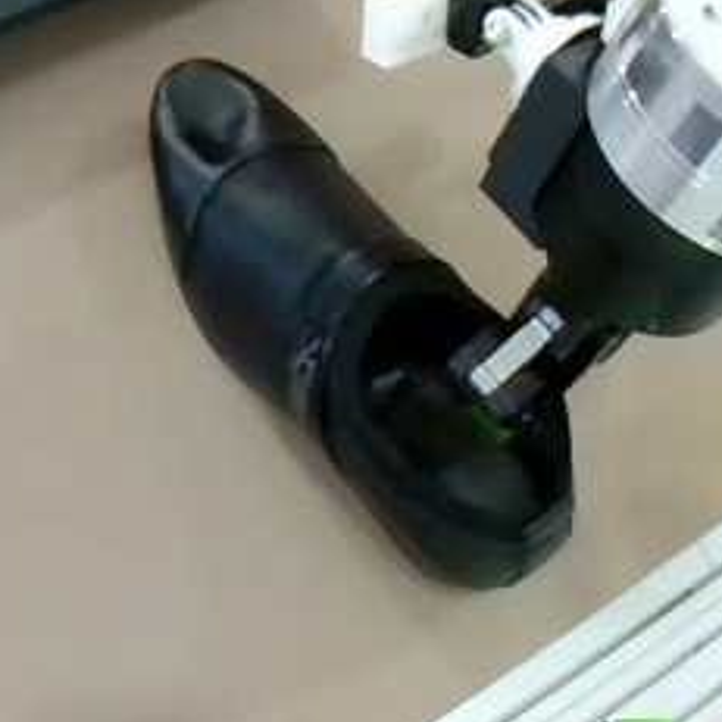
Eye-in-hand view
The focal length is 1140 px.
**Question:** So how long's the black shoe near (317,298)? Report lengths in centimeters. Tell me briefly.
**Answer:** At its longest, the black shoe near (317,298) measures roughly 25.9 cm.

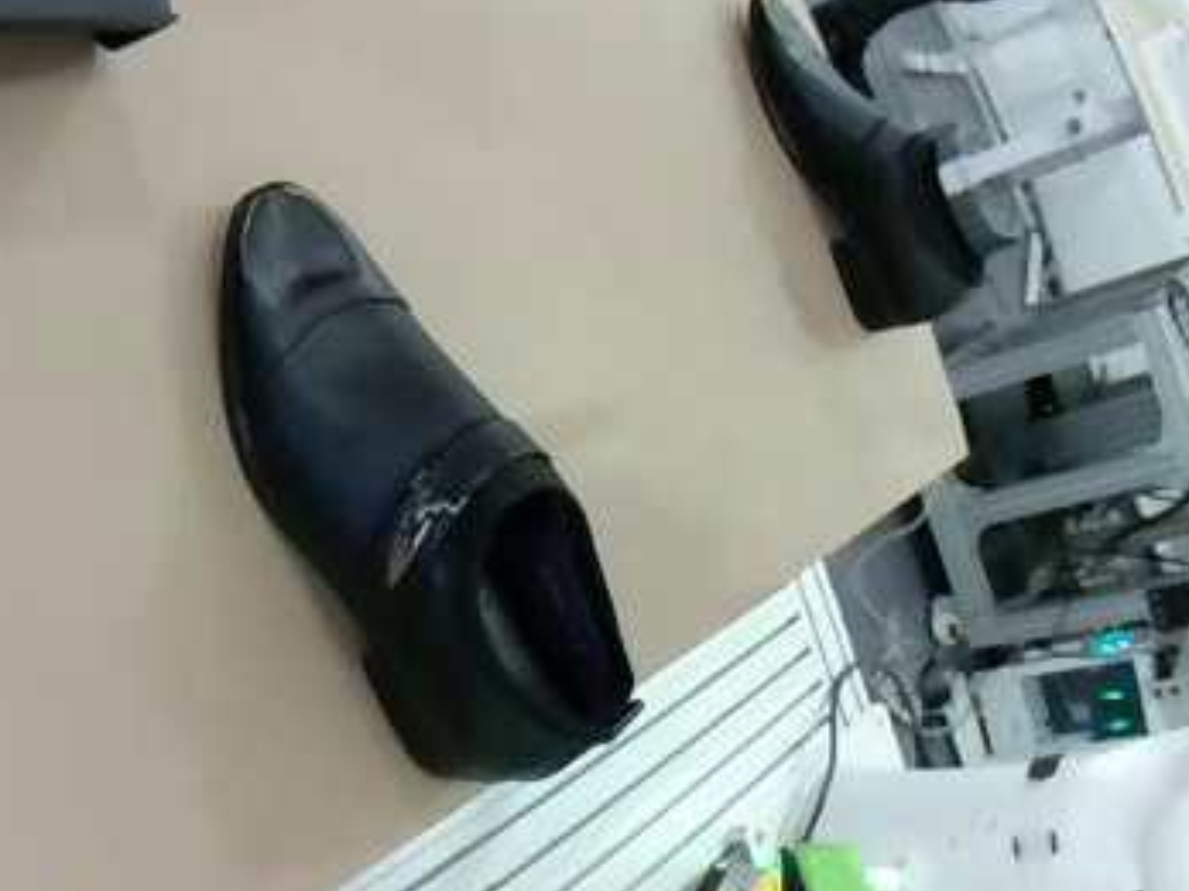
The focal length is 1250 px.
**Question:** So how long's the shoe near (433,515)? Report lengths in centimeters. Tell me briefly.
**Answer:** At its longest, the shoe near (433,515) measures roughly 26.9 cm.

